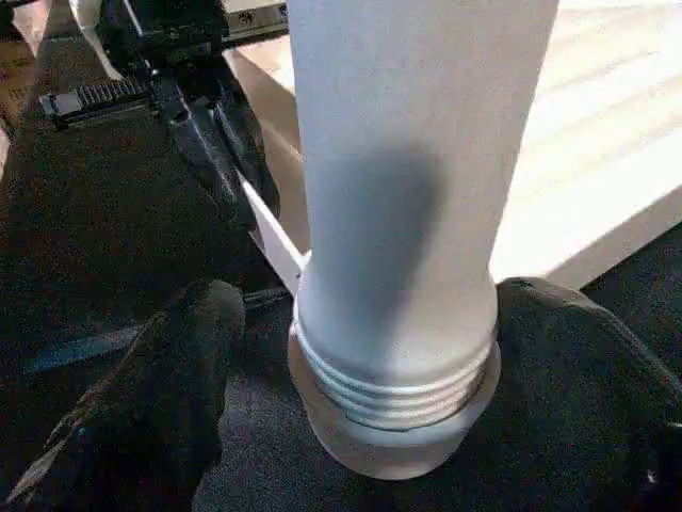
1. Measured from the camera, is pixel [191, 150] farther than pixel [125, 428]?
Yes
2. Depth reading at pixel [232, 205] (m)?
0.173
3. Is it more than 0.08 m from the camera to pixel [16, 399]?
Yes
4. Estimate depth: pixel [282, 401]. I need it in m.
0.154
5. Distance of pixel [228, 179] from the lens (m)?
0.171
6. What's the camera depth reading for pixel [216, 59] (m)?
0.177
